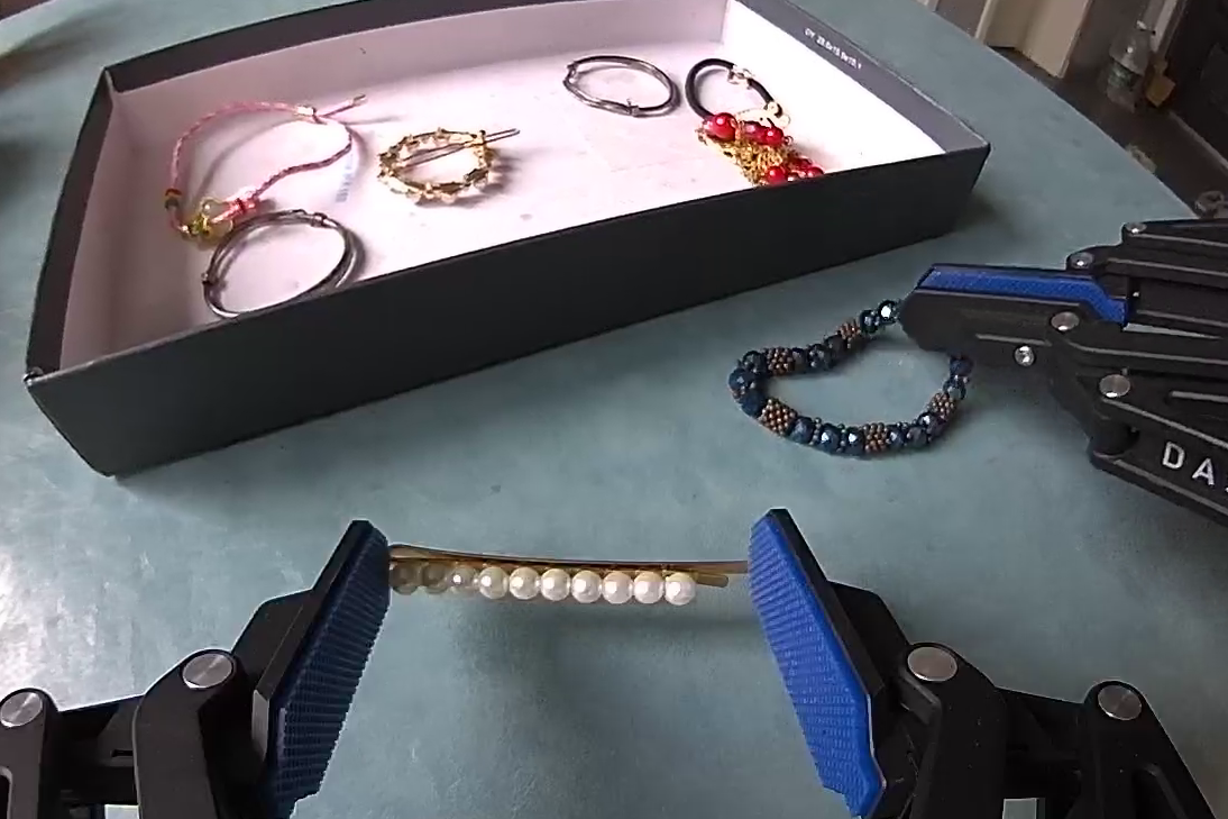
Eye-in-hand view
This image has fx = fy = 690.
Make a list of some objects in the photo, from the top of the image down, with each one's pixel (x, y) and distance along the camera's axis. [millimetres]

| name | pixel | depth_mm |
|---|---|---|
| gold bracelet | [410, 151] | 233 |
| pink braided bracelet | [212, 219] | 194 |

